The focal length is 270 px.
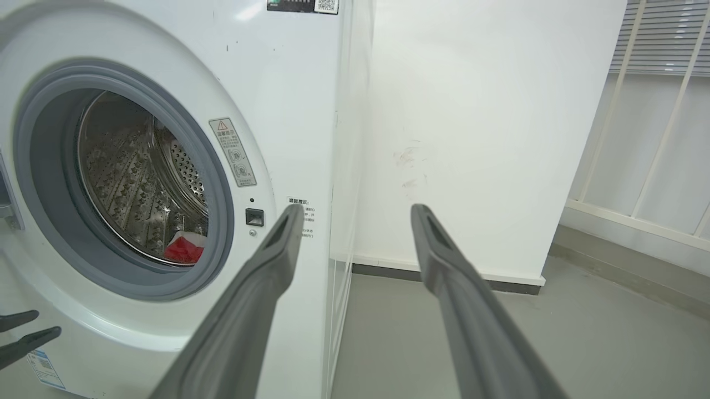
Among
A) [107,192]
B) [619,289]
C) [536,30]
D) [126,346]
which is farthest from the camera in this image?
[619,289]

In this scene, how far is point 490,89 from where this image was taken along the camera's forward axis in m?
0.816

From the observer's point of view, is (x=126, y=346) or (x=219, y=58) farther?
(x=126, y=346)

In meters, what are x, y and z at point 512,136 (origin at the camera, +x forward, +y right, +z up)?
(0.848, 0.503, 0.194)

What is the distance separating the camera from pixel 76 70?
0.998 feet

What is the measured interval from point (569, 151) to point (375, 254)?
726 mm

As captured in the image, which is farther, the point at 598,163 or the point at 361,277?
the point at 598,163

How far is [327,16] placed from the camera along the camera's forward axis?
9.69 inches

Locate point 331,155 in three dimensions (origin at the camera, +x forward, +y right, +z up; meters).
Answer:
(0.288, -0.023, 0.044)

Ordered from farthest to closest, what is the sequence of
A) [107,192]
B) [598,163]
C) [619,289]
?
1. [598,163]
2. [619,289]
3. [107,192]

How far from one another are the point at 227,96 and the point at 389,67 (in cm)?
66.8

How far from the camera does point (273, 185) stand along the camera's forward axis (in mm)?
305

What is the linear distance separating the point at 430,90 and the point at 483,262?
2.068 feet

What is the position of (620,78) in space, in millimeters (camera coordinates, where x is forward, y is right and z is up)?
(1159, 1203, 535)

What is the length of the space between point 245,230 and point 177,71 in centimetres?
19.7

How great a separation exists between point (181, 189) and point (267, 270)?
0.843 m

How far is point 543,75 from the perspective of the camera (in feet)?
2.576

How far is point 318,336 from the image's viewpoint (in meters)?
0.375

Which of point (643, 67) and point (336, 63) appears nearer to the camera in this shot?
point (336, 63)

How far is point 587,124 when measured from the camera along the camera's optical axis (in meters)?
0.804

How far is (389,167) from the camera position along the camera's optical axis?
926 millimetres

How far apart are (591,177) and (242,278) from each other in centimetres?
172.4

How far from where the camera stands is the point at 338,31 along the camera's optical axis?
9.83 inches
